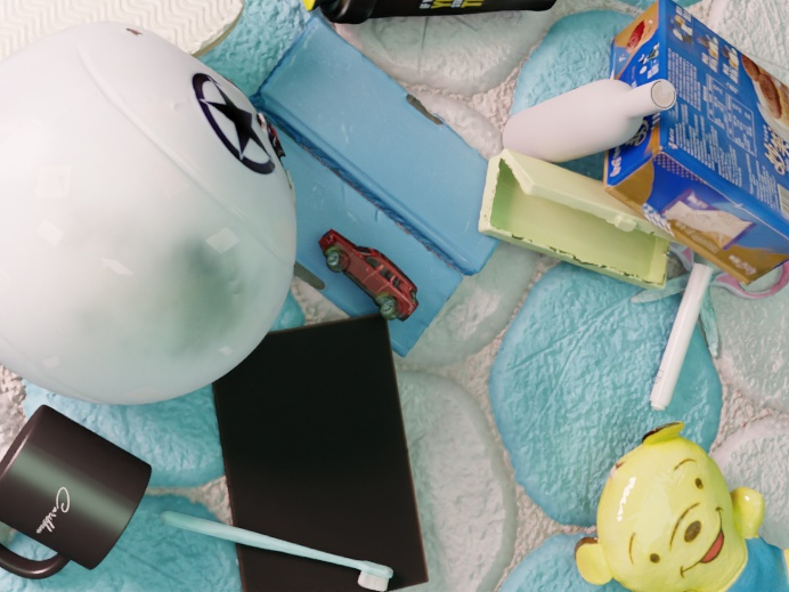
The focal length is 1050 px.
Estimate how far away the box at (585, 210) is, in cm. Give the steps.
Opposite edges: (484, 188), (668, 250)
True span across the view ≈ 15.9 cm
Apparent span = sqrt((668 - 484)^2 + (250 - 188)^2) = 194 px
Depth = focal length * true span / apparent span = 1050 * 15.9 / 194 = 86.1 cm
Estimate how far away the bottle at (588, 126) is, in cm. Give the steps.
Opposite edges: (506, 149), (674, 88)
True span across the view ≈ 13.8 cm
Apparent span = sqrt((674 - 506)^2 + (149 - 88)^2) = 179 px
Depth = focal length * true span / apparent span = 1050 * 13.8 / 179 = 80.9 cm
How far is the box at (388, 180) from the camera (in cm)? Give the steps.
Opposite edges: (261, 85), (478, 272)
True span across the view ≈ 22.7 cm
Apparent span = sqrt((478 - 261)^2 + (272 - 85)^2) = 286 px
Depth = focal length * true span / apparent span = 1050 * 22.7 / 286 = 83.3 cm
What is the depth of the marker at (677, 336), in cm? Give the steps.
Opposite edges: (704, 263), (656, 410)
True span across the view ≈ 13.5 cm
Apparent span = sqrt((704 - 656)^2 + (410 - 263)^2) = 155 px
Depth = focal length * true span / apparent span = 1050 * 13.5 / 155 = 91.5 cm
